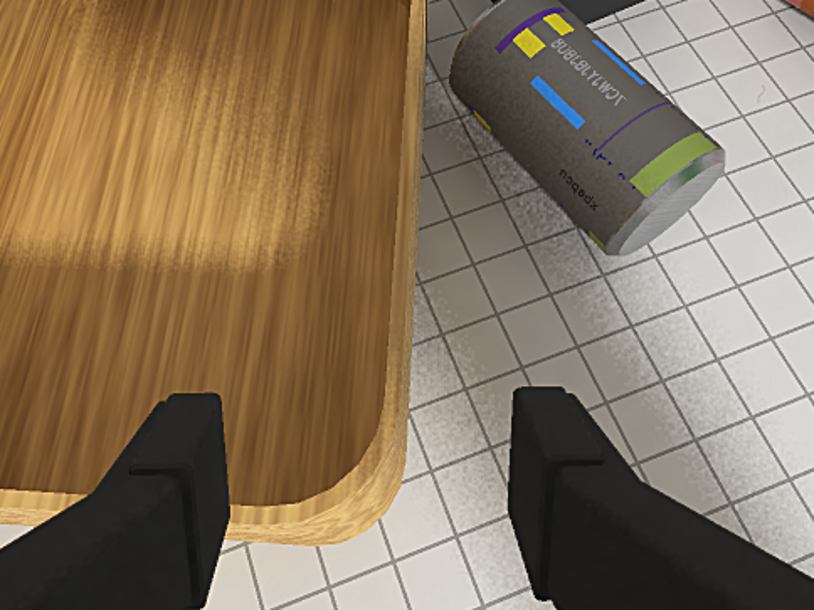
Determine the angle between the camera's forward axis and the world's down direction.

21°

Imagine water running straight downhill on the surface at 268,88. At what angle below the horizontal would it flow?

0°

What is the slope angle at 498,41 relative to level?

32°

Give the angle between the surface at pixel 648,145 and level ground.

11°

